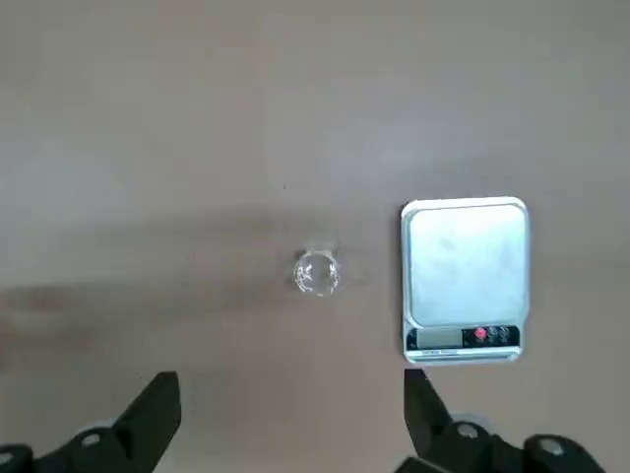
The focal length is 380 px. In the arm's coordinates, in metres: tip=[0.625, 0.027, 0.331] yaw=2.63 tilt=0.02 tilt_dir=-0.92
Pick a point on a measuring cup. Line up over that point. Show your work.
Measuring cup: at (317, 273)
Spot straight below the gripper: (314, 254)
Error right in the image ≈ 0.003 m
Error up in the image ≈ -0.024 m
Image right, in the arm's axes = (cos(yaw), sin(yaw)) = (cos(2.63), sin(2.63)) = (-0.872, 0.490)
Image up, in the arm's axes = (-sin(yaw), cos(yaw)) = (-0.490, -0.872)
Move = error right × image right + error up × image up = 0.003 × (-0.872, 0.490) + (-0.024) × (-0.490, -0.872) = (0.009, 0.022) m
Target = tip + move = (0.625, 0.027) + (0.009, 0.022) = (0.634, 0.049) m
Distance to move = √(0.009² + 0.022²) = 0.024 m
Lined up before moving (within 0.02 m)? 0.024 ≥ 0.02, so no
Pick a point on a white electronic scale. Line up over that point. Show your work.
White electronic scale: at (465, 279)
Spot straight below the gripper: (314, 254)
Error right in the image ≈ 0.175 m
Error up in the image ≈ -0.027 m
Image right, in the arm's axes = (cos(yaw), sin(yaw)) = (cos(2.63), sin(2.63)) = (-0.872, 0.490)
Image up, in the arm's axes = (-sin(yaw), cos(yaw)) = (-0.490, -0.872)
Move = error right × image right + error up × image up = 0.175 × (-0.872, 0.490) + (-0.027) × (-0.490, -0.872) = (-0.139, 0.109) m
Target = tip + move = (0.625, 0.027) + (-0.139, 0.109) = (0.486, 0.136) m
Distance to move = √((-0.139)² + 0.109²) = 0.177 m
Lined up before moving (within 0.02 m)? 0.177 ≥ 0.02, so no
